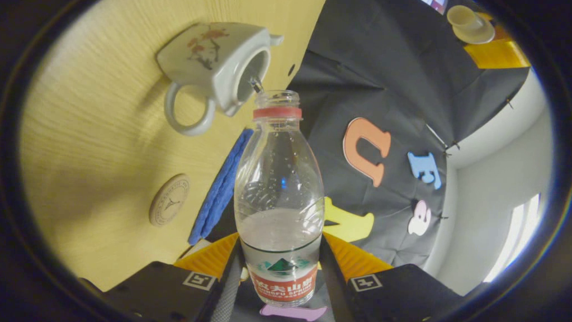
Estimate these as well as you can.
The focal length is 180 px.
Prompt: How far is the white teapot at pixel 213,65 away from the spot at pixel 334,39 (millimetres)?
Response: distance from the white teapot at pixel 213,65 to the spot at pixel 334,39 is roughly 1066 mm

Prompt: Quick one: how much further out is the spot at pixel 388,85 than the spot at pixel 384,40 (millimetres)?
Response: The front-to-back separation from the spot at pixel 384,40 back to the spot at pixel 388,85 is 309 mm.

Prompt: How much further from the camera does the spot at pixel 405,114 appear to be than the spot at pixel 334,39 (millimetres)?
Response: The range offset of the spot at pixel 405,114 beyond the spot at pixel 334,39 is 234 mm.

Prompt: How far is the white teapot at pixel 213,65 from me, looking through this camera (millimetres)?
Response: Judging by eye, the white teapot at pixel 213,65 is 87 mm from the camera.

Prompt: Distance of the spot at pixel 329,147 from the lens (millimetres)?
Response: Looking through the camera, the spot at pixel 329,147 is about 754 mm away.

Prompt: Please compare the spot at pixel 406,141 and the spot at pixel 261,214 and say which is nearer to the camera.
Response: Between the spot at pixel 261,214 and the spot at pixel 406,141, the nearer to the camera turns out to be the spot at pixel 261,214.

Prompt: distance between the spot at pixel 384,40 and the spot at pixel 405,114 (millimetres)?
Response: The segment joining the spot at pixel 384,40 and the spot at pixel 405,114 has a length of 621 mm.

